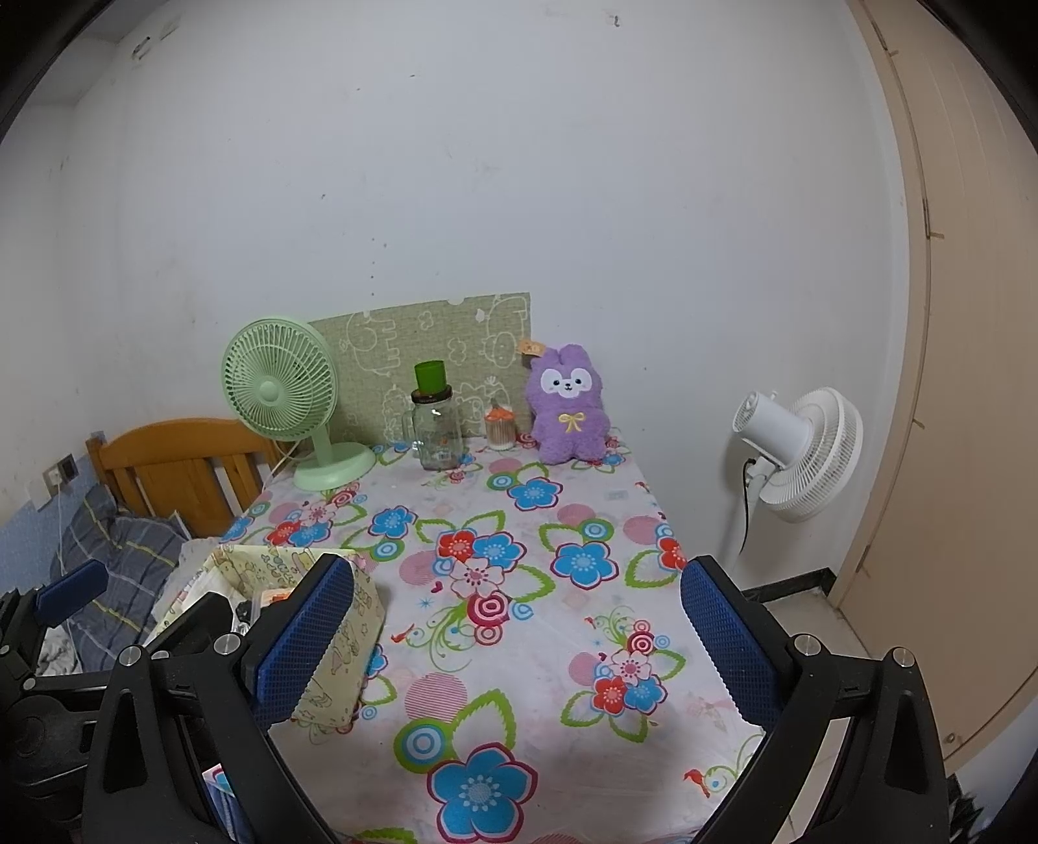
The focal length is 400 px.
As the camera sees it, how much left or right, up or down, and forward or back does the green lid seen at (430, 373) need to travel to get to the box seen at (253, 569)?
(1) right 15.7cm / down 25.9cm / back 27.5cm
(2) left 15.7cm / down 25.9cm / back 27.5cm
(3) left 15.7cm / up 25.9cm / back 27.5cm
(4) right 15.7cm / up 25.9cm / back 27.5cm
(2) left 15.7cm / down 25.9cm / back 27.5cm
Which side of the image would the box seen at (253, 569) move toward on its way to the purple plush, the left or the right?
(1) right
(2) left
(1) right
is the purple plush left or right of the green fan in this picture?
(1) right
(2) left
(1) right
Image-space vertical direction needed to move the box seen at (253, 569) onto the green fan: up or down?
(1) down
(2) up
(2) up
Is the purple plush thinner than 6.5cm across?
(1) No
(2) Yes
(1) No
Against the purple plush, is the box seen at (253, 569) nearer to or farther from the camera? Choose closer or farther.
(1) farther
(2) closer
(2) closer
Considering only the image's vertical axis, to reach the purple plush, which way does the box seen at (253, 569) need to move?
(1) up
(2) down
(1) up
